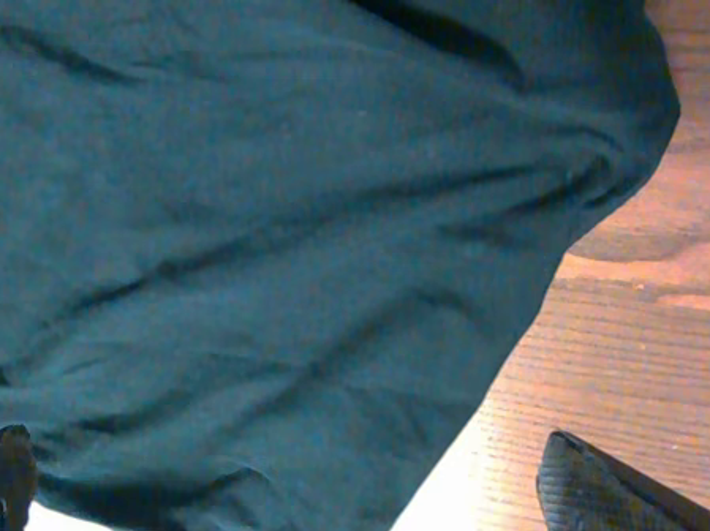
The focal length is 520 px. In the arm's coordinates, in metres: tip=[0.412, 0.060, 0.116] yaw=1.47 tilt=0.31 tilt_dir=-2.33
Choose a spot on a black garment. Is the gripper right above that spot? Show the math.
Black garment: pixel (184, 242)
Going straight down, the gripper lands at: (362, 296)
Gap right in the picture ≈ -0.079 m
Gap up in the picture ≈ 0.019 m
Picture right, in the arm's axes = (cos(yaw), sin(yaw)) = (cos(1.47), sin(1.47)) = (0.101, 0.995)
Picture up, in the arm's axes = (-sin(yaw), cos(yaw)) = (-0.995, 0.101)
Move = gap right × picture right + gap up × picture up = -0.079 × (0.101, 0.995) + 0.019 × (-0.995, 0.101) = (-0.027, -0.077) m
New position = tip + move = (0.412, 0.060) + (-0.027, -0.077) = (0.385, -0.017) m
Length of the move = √((-0.027)² + (-0.077)²) = 0.082 m
Lined up (within 0.02 m)? 0.082 ≥ 0.02, so no
